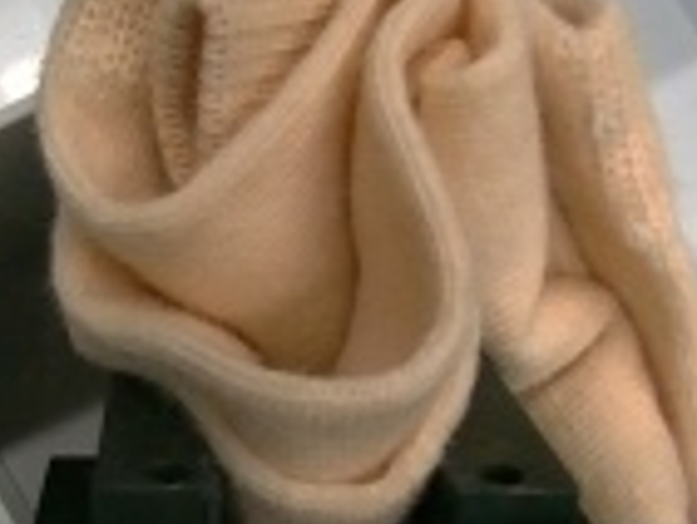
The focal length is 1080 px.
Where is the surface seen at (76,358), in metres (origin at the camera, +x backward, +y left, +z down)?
(-0.137, 0.036, 0.013)

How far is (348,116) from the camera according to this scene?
71mm

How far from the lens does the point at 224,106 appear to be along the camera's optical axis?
0.232 feet

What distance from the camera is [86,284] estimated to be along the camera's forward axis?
71mm

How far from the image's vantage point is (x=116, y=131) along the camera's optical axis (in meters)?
0.072

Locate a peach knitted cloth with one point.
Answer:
(373, 219)

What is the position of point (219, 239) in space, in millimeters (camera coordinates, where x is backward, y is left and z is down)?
(-70, 9, -1)

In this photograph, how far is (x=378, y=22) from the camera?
0.240ft

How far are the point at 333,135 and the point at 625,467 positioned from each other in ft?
0.122

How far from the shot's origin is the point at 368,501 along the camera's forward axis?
7.3 cm

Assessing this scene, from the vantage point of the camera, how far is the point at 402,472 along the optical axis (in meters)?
0.073

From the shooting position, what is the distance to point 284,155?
7.0 cm
